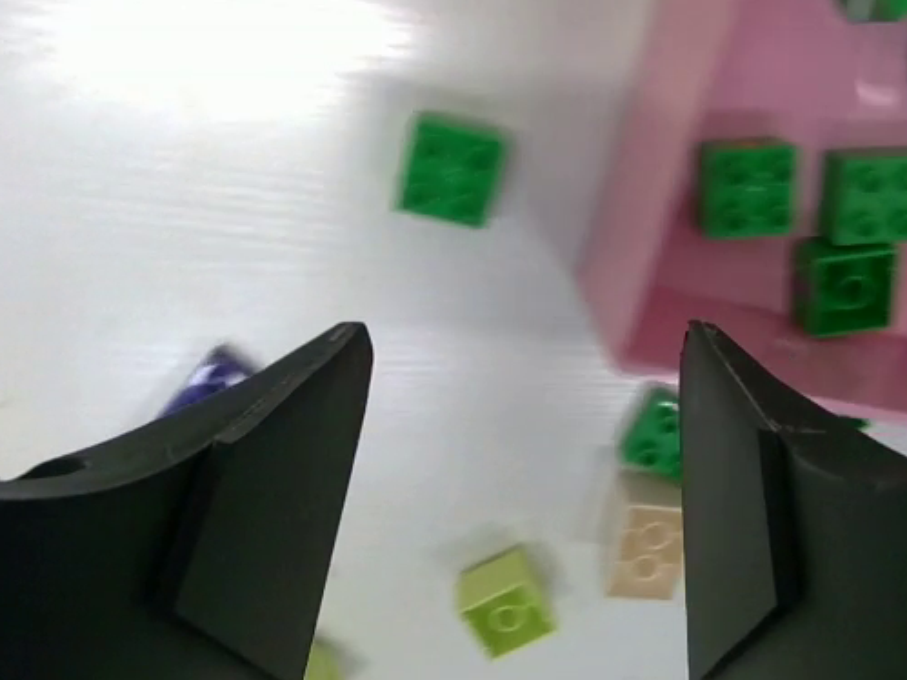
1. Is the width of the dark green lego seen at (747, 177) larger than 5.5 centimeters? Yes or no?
No
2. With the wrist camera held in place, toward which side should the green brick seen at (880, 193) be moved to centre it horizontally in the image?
left
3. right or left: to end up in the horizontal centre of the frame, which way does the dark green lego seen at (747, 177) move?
left
